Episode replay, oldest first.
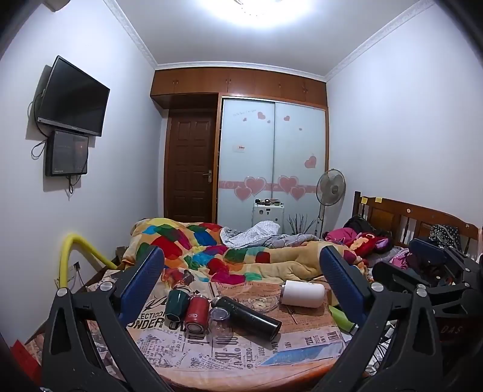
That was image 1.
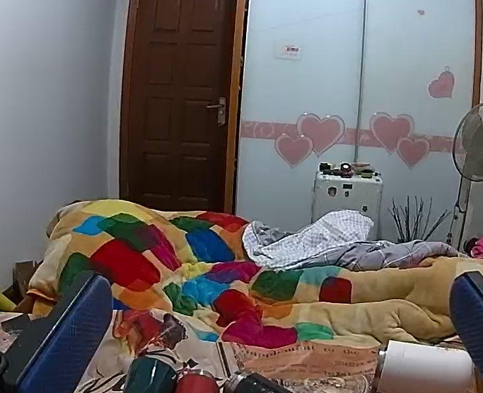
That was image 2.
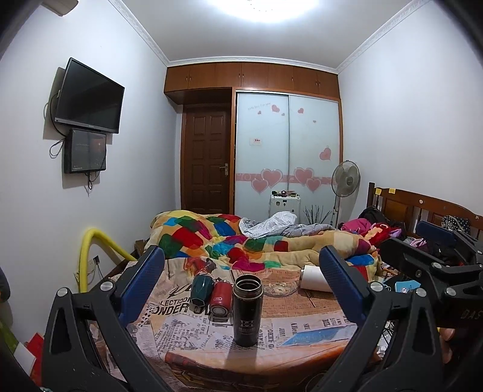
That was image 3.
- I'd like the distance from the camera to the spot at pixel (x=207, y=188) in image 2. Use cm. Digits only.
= 307.2
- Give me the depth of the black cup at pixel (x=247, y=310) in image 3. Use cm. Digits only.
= 31.0
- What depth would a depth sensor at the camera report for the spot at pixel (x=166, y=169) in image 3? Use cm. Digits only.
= 265.3
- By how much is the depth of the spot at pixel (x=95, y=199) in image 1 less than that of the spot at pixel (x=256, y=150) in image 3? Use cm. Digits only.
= 112.7
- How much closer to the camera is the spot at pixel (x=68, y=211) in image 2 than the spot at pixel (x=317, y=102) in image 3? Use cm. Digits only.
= 99.7
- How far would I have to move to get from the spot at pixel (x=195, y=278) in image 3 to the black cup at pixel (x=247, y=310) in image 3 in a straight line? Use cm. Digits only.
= 28.1
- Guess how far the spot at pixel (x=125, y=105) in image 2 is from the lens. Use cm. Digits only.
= 297.3
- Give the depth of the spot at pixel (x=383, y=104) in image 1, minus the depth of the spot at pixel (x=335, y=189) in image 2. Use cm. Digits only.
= -87.0
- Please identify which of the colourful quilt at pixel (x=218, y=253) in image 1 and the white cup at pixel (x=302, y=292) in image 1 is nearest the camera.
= white cup
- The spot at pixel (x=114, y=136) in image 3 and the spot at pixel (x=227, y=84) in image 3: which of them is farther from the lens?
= spot at pixel (x=227, y=84) in image 3
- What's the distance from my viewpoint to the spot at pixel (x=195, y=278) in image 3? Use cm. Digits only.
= 53.7
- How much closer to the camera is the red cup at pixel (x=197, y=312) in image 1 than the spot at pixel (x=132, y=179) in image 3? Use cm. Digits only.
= 128.4
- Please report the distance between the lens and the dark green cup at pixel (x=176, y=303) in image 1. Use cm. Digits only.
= 43.7
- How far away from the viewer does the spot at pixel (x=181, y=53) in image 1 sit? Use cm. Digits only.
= 182.7
